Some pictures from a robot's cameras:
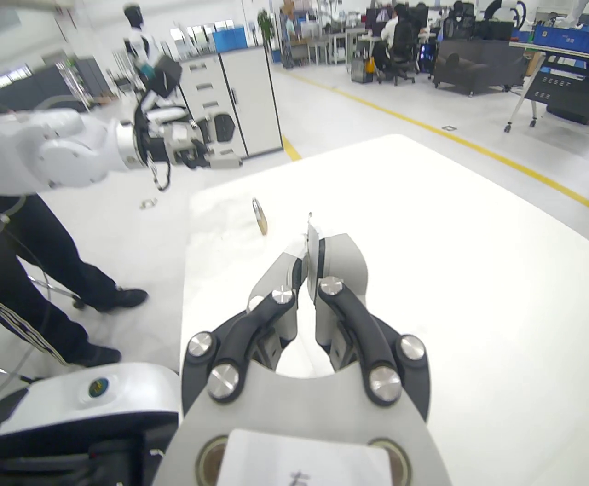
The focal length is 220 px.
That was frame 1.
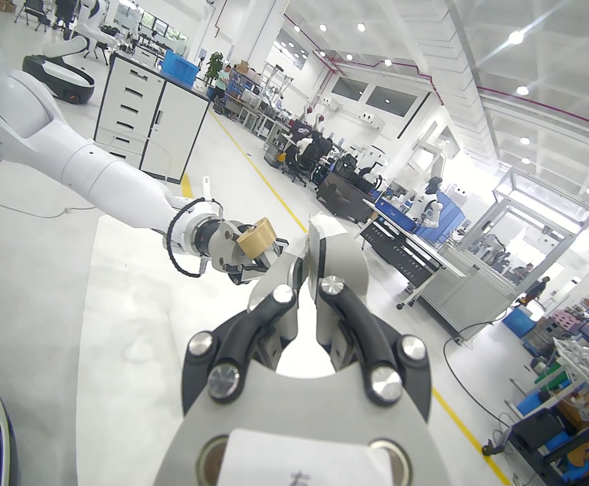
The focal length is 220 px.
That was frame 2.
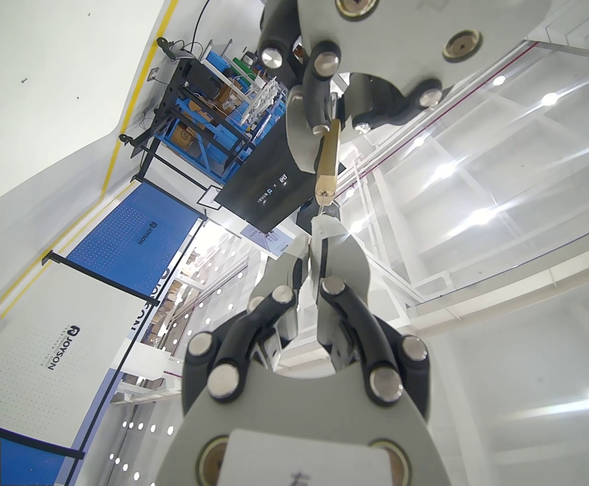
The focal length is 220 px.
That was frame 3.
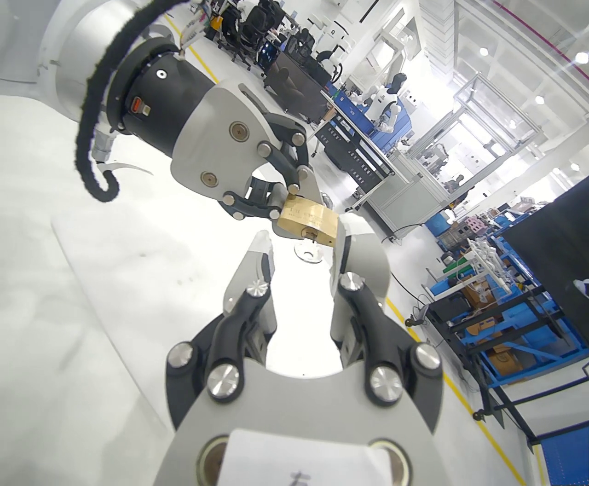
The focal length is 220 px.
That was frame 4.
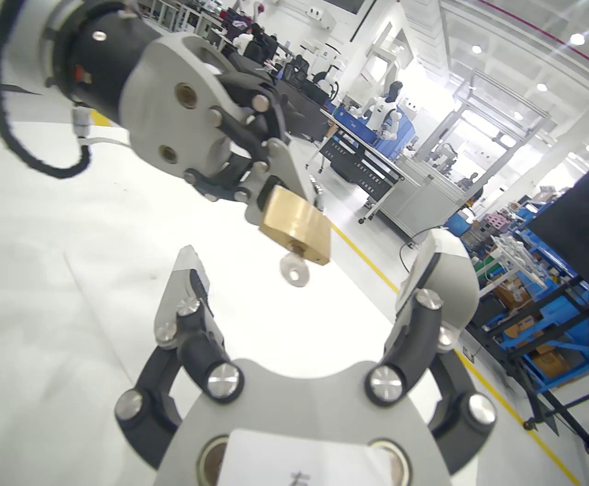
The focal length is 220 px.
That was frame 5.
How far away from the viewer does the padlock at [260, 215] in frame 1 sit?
Approximately 40.6 cm.
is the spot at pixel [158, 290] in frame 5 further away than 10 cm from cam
Yes.
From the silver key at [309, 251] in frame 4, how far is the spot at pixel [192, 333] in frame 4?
Straight line: 33.1 cm.
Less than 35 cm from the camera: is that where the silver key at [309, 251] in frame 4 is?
No.
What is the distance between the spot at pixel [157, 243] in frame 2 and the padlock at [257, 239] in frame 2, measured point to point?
About 47.9 cm.
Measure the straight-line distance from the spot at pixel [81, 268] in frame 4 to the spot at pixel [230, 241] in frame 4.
It's about 22.4 cm.
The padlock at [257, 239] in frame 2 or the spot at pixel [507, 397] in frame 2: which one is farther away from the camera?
The spot at pixel [507, 397] in frame 2 sits farther back.
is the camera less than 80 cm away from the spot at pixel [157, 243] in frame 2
Yes.
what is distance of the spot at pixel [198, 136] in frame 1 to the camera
Close to 36.4 cm.
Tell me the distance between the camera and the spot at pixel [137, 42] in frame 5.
I'd say 9.8 cm.
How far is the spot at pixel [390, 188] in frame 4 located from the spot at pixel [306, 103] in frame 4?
I get 220.4 cm.
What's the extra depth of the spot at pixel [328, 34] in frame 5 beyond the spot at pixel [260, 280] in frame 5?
Around 502.0 cm, I think.
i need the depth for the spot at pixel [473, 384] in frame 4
Around 204.4 cm.
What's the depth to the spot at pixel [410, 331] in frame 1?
It's about 25.0 cm away.
